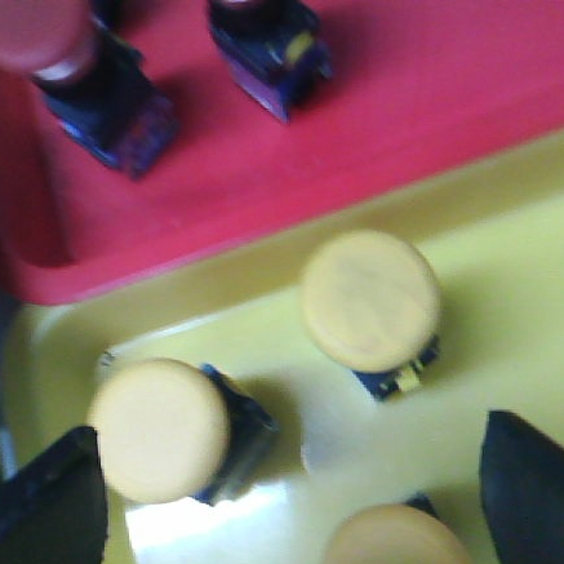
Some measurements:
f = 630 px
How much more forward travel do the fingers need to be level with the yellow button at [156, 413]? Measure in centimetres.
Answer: ~4.9 centimetres
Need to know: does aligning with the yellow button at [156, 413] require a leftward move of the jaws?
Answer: Yes
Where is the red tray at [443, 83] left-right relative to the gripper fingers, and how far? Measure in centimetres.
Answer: 6.0 centimetres to the right
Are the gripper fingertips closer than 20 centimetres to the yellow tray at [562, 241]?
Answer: Yes
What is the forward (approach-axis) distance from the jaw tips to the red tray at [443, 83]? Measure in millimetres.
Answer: ~178 millimetres
